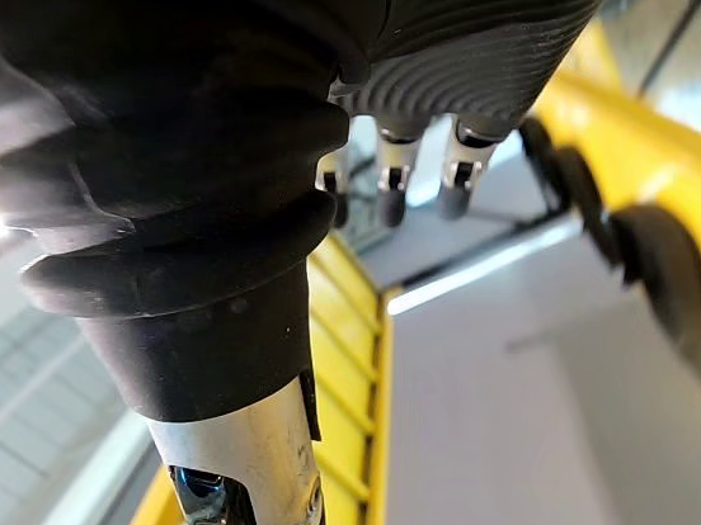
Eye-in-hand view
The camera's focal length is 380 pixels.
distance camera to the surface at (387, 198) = 19.6 cm
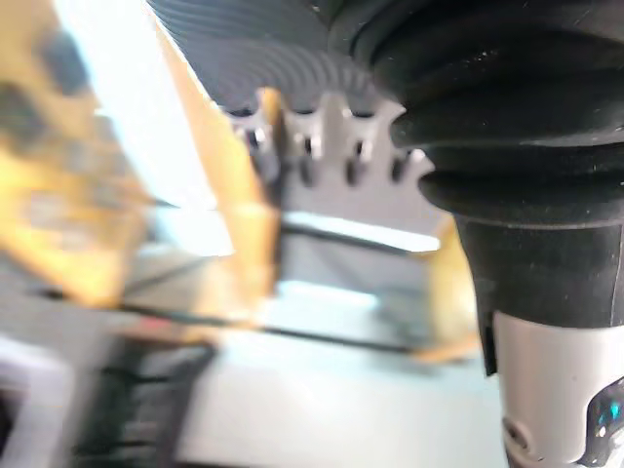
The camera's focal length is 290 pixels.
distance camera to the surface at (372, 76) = 7.2 cm
